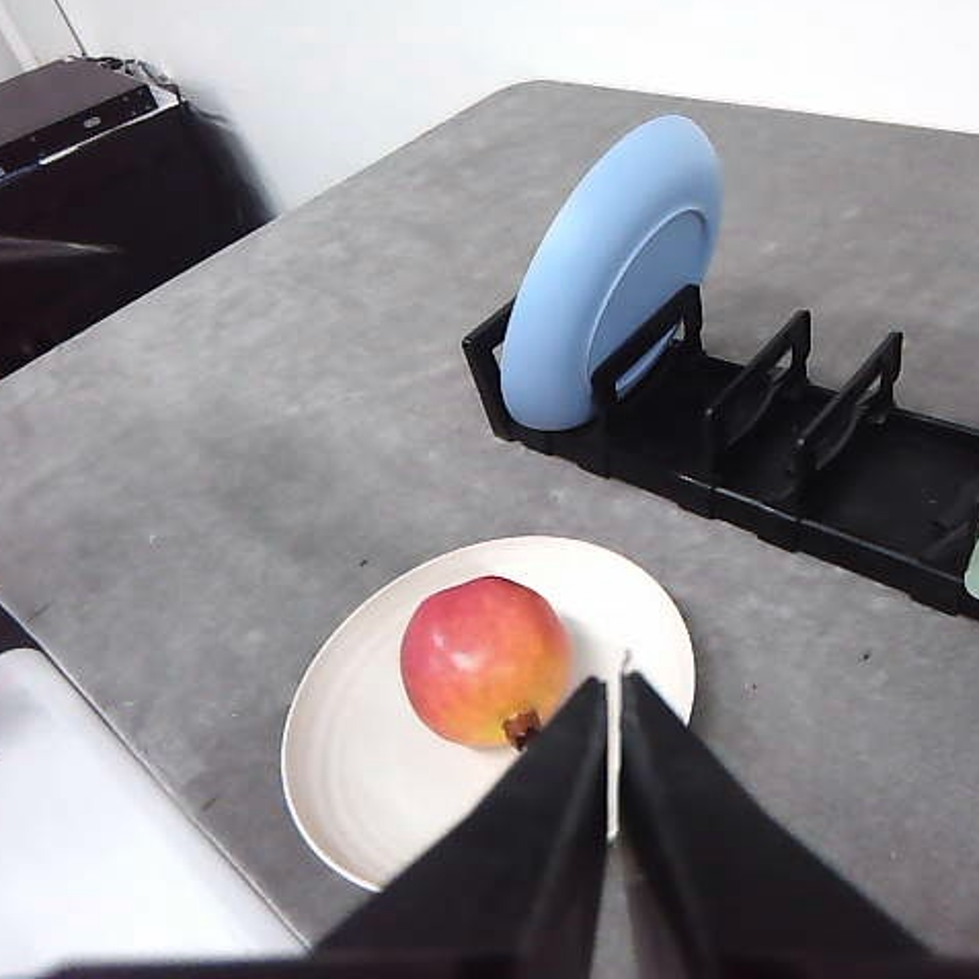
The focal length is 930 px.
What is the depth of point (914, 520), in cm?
49.8
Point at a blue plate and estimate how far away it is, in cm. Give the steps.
Position in the image: (631, 239)
Endpoints: (505, 397), (711, 144)
Span in pixels = √((711 − 505)² + (397 − 144)²) = 326 px
Real span ≈ 18.1 cm
Depth = focal length × real span / span in pixels = 930 × 18.1 / 326 = 51.6 cm
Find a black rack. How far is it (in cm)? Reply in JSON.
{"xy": [846, 477], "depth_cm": 52.9}
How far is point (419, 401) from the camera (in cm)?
67.2
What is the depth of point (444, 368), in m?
0.697
